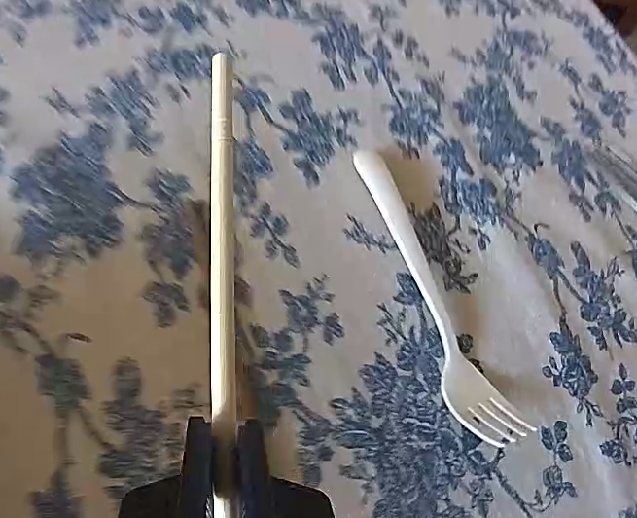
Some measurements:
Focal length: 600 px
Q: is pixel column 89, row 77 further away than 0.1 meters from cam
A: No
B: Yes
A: B: Yes
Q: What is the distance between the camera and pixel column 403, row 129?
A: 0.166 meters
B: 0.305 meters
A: B: 0.305 meters
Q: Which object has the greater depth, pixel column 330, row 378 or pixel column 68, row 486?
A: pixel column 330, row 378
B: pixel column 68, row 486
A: A: pixel column 330, row 378
